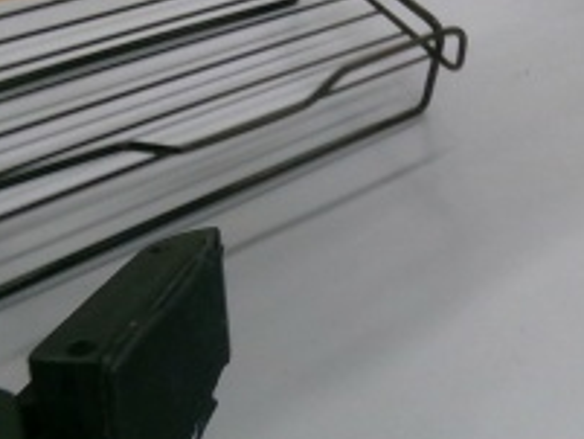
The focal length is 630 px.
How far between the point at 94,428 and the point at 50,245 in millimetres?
184

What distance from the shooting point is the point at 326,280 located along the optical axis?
0.226 meters

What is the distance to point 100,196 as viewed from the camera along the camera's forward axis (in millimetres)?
255

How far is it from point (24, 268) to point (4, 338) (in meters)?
0.028

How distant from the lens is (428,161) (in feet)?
0.868

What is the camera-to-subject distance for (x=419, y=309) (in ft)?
0.708

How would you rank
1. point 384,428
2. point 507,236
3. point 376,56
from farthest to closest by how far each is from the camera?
point 376,56
point 507,236
point 384,428

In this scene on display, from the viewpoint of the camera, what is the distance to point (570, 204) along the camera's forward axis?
0.810 ft

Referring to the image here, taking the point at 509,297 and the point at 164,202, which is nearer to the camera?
the point at 509,297

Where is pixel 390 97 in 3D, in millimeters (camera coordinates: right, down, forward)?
(47, -57, 293)

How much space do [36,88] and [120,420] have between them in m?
0.259

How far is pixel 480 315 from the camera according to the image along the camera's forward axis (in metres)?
0.214

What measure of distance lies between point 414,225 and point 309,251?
4.2 centimetres

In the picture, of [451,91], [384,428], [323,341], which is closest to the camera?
[384,428]

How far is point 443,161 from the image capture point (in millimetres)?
264

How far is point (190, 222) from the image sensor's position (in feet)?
0.805

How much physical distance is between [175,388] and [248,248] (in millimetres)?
158

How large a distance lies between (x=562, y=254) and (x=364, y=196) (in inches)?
3.18

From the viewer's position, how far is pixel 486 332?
20.9 centimetres

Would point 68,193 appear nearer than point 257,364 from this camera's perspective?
No

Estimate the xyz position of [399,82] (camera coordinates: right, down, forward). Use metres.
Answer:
(0.052, -0.066, 0.301)

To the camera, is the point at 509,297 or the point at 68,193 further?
the point at 68,193

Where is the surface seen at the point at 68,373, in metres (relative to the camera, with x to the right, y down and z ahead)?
(-0.022, 0.015, 0.066)
